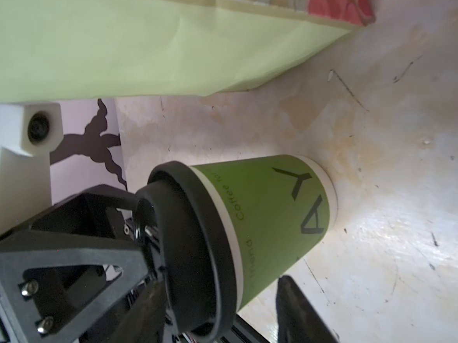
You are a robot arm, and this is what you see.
Prompt: Please estimate how far the black-lidded small green paper cup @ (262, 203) lies ahead of the gripper tips along its pointing axis.
A) 1.9 inches
B) 3.0 inches
C) 4.8 inches
Response: A) 1.9 inches

Prompt: Tell me the sideways distance I'd have to cover to line up with the black-lidded small green paper cup.
A) right by 1.0 inches
B) left by 1.0 inches
Response: A) right by 1.0 inches

